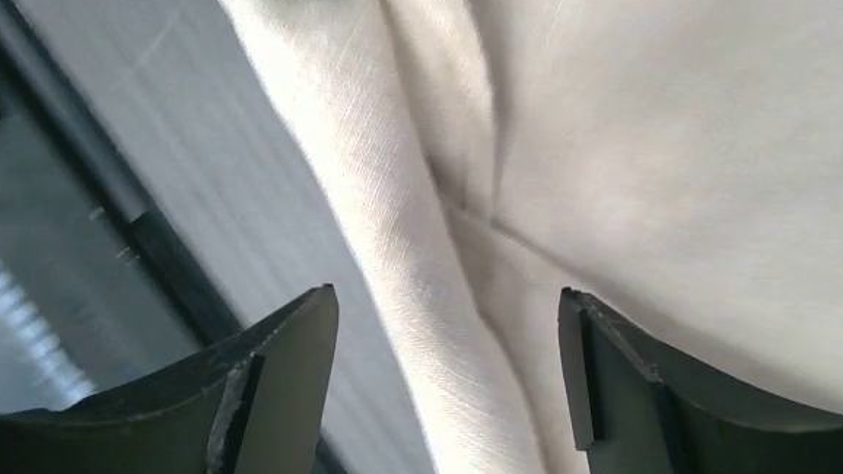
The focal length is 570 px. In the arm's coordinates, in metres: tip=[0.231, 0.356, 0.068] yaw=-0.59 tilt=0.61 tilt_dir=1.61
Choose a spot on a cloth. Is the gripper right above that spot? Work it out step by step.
Cloth: at (642, 96)
Spot straight below the gripper: (511, 228)
Offset right in the image ≈ 0.038 m
Offset up in the image ≈ 0.048 m
Image right, in the arm's axes = (cos(yaw), sin(yaw)) = (cos(-0.59), sin(-0.59)) = (0.831, -0.556)
Image up, in the arm's axes = (-sin(yaw), cos(yaw)) = (0.556, 0.831)
Move = offset right × image right + offset up × image up = 0.038 × (0.831, -0.556) + 0.048 × (0.556, 0.831) = (0.058, 0.019) m
Target = tip + move = (0.231, 0.356) + (0.058, 0.019) = (0.289, 0.375) m
Length of the move = √(0.058² + 0.019²) = 0.061 m
Lined up (within 0.02 m)? 0.061 ≥ 0.02, so no
